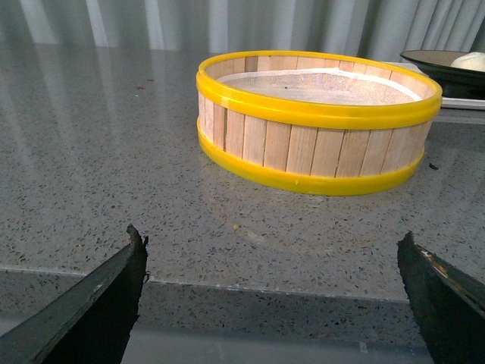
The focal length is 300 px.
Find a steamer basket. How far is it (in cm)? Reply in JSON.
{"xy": [304, 147], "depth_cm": 21.0}
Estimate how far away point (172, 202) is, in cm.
21.2
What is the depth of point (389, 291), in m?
0.16
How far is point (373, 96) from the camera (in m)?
0.34
